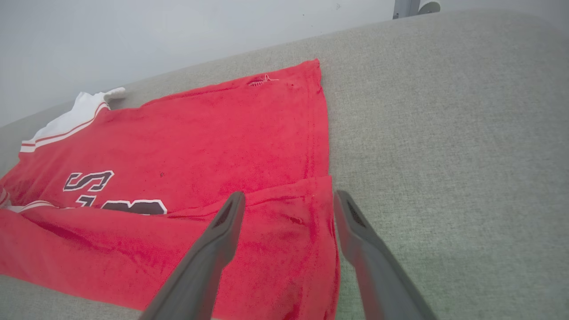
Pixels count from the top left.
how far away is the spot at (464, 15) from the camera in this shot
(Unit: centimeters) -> 27.4cm
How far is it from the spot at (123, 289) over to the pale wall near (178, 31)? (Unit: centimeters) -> 48.5cm
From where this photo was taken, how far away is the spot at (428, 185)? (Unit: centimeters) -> 16.5cm
